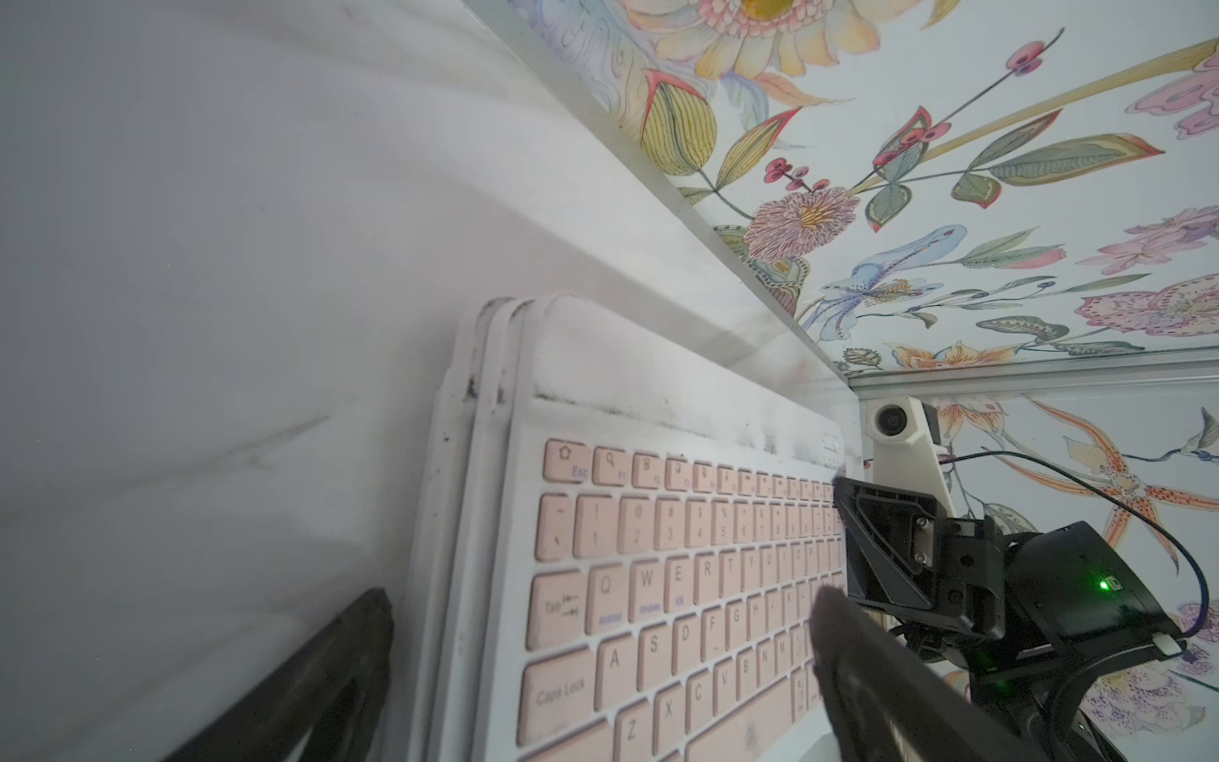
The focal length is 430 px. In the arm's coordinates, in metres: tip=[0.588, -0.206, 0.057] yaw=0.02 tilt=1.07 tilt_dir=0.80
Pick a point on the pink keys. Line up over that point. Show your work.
Pink keys: at (659, 594)
Where the gripper would land: (579, 606)
Offset right in the image ≈ 0.032 m
Offset up in the image ≈ -0.005 m (as if seen from straight overhead; perspective puts the point's pixel above the landing spot)
Image right, in the arm's axes = (cos(yaw), sin(yaw)) = (cos(0.02), sin(0.02)) = (1.000, 0.020)
Image up, in the arm's axes = (-sin(yaw), cos(yaw)) = (-0.020, 1.000)
Move = offset right * image right + offset up * image up = 0.032 * (1.000, 0.020) + (-0.005) * (-0.020, 1.000) = (0.032, -0.004) m
Target = tip + move = (0.588, -0.206) + (0.032, -0.004) = (0.620, -0.210) m
Length of the move = sqrt(0.032^2 + (-0.004)^2) = 0.032 m
Lined up before moving (within 0.02 m)? 0.032 >= 0.02, so no
